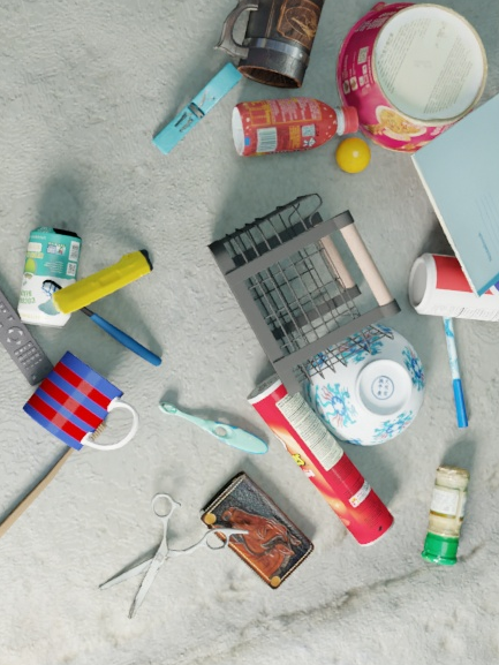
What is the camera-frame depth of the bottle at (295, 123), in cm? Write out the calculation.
Opposite edges: (232, 130), (358, 117)
True span parallel to the image plane: about 14.2 cm
Span in pixels = sqrt((358 - 232)^2 + (130 - 117)^2) = 127 px
Focal length: about 1060 px
Distance from the camera = focal length * true span / span in pixels = 1060 * 14.2 / 127 = 118.5 cm
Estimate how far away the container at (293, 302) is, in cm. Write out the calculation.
Opposite edges: (221, 238), (299, 387)
True span parallel to the image plane: about 17.4 cm
Span in pixels = sqrt((299 - 221)^2 + (387 - 238)^2) = 168 px
Distance from the camera = focal length * true span / span in pixels = 1060 * 17.4 / 168 = 109.8 cm
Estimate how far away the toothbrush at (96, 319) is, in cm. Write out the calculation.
Opposite edges: (43, 281), (160, 365)
True span parallel to the image plane: about 15.2 cm
Span in pixels = sqrt((160 - 43)^2 + (365 - 281)^2) = 144 px
Distance from the camera = focal length * true span / span in pixels = 1060 * 15.2 / 144 = 111.9 cm
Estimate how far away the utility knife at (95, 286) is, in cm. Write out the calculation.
Opposite edges: (44, 312), (149, 257)
True span parallel to the image plane: about 12.4 cm
Span in pixels = sqrt((149 - 44)^2 + (312 - 257)^2) = 119 px
Distance from the camera = focal length * true span / span in pixels = 1060 * 12.4 / 119 = 110.5 cm
